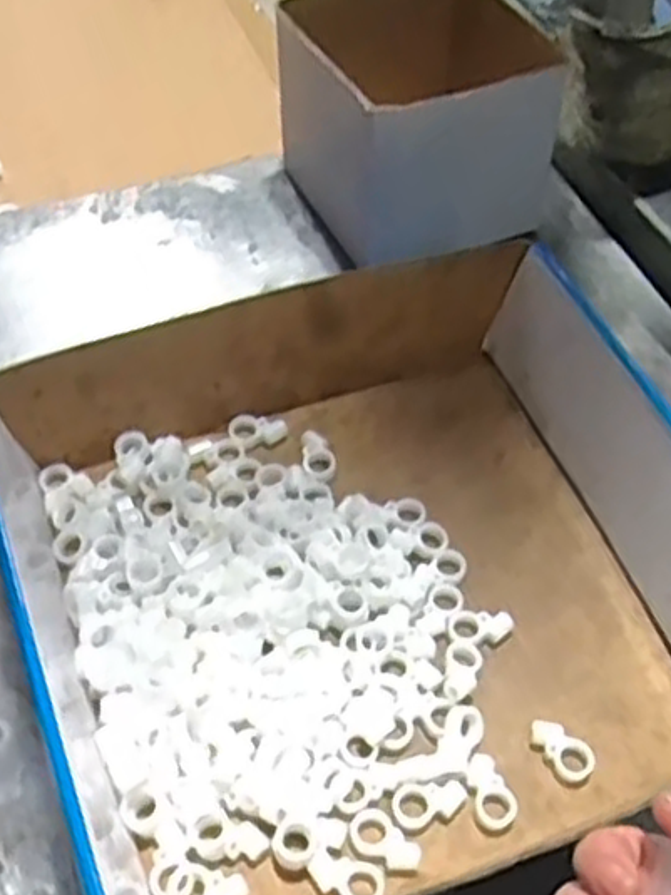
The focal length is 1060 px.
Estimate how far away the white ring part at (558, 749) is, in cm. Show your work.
Edge pixels: (532, 721), (589, 778)
True span ≈ 3.4 cm
Span in pixels = √((589 − 532)² + (778 − 721)²) = 81 px
Distance = focal length × true span / span in pixels = 1060 × 3.4 / 81 = 44.5 cm
